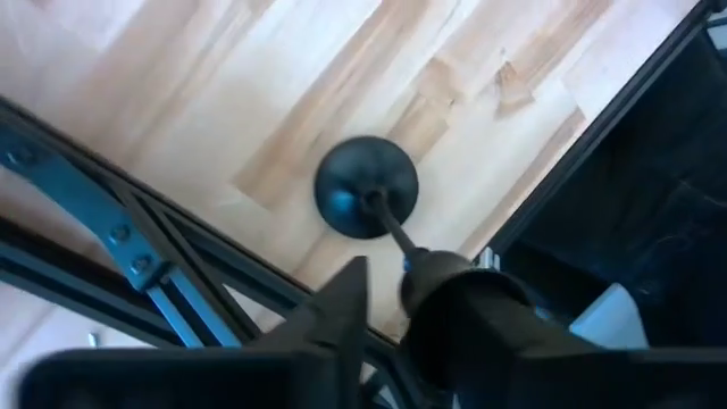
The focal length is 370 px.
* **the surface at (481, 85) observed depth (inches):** 10
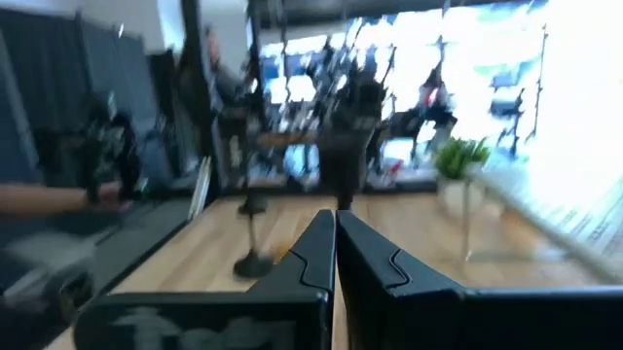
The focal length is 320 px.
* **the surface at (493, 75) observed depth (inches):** 112
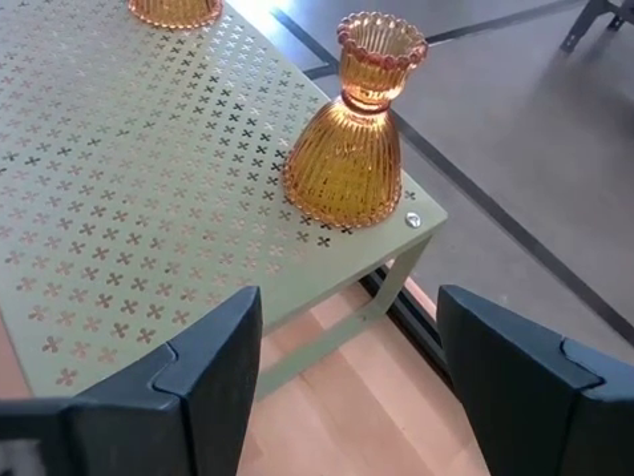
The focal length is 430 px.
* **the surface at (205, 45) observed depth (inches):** 12
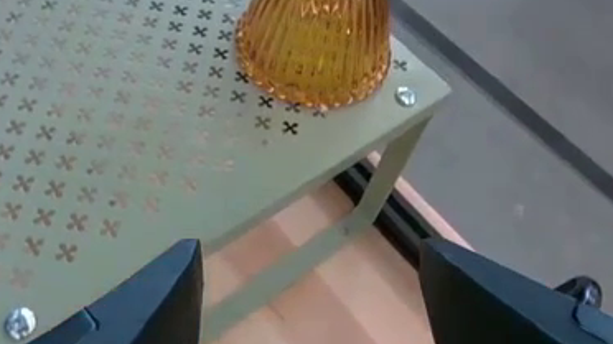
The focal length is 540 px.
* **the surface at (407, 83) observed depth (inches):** 10
